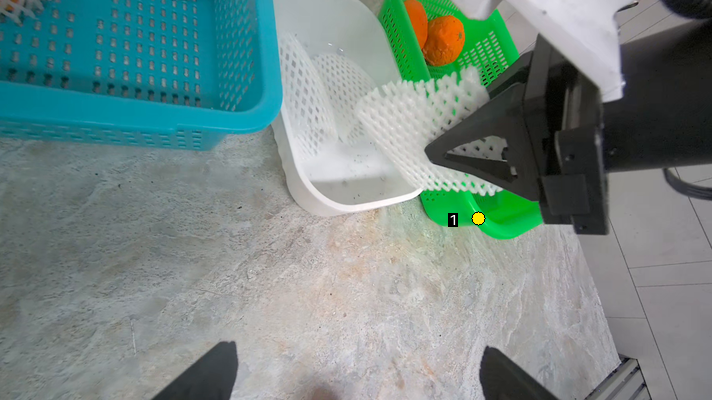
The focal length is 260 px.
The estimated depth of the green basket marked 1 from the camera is 27.4 cm.
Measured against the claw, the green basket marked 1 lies right.
